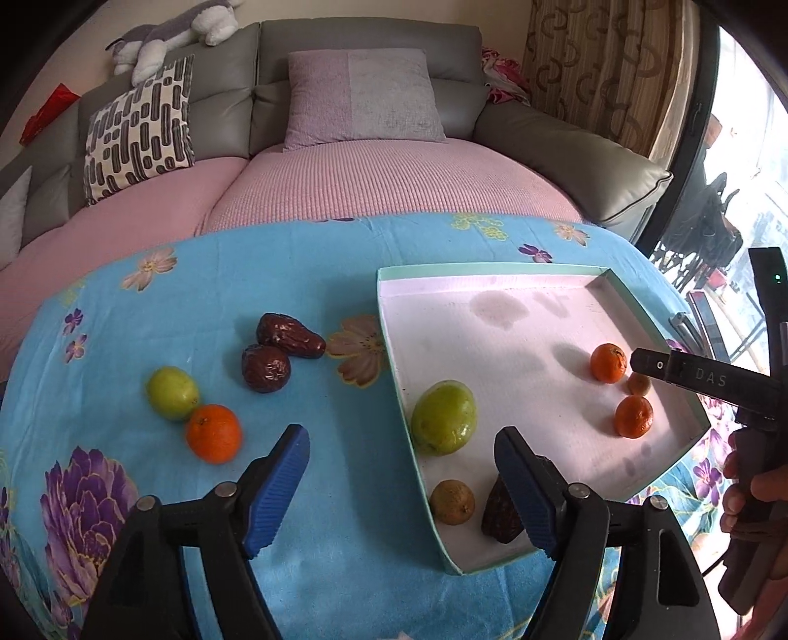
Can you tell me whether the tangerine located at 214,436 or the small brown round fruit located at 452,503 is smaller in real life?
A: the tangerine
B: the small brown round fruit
B
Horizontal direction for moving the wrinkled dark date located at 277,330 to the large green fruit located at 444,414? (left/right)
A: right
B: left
A
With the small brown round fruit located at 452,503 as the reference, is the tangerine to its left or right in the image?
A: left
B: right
A
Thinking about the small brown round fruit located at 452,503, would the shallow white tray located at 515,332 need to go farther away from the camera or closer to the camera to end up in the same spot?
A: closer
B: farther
A
